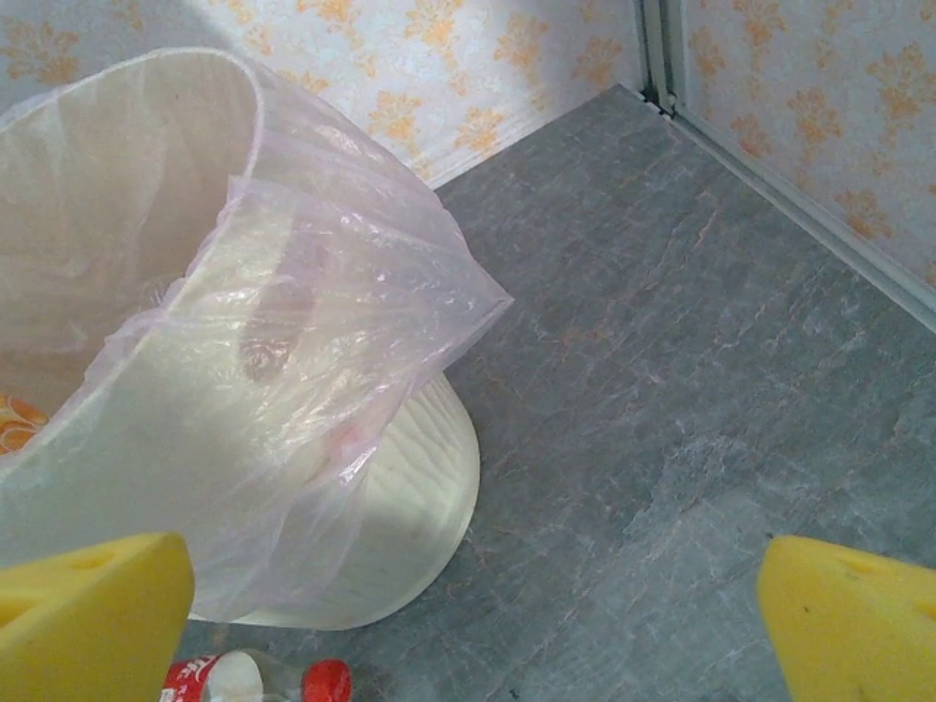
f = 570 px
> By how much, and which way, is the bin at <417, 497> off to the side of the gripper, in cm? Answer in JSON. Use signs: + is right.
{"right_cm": -3.4}
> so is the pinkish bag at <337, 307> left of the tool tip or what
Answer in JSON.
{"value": true}
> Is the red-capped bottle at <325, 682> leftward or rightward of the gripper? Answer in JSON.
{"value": "left"}
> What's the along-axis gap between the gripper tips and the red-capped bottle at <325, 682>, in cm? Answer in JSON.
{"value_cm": 15.6}
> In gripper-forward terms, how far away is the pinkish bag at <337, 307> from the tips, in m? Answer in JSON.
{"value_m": 0.124}
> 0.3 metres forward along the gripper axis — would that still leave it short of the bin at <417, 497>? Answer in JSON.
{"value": false}
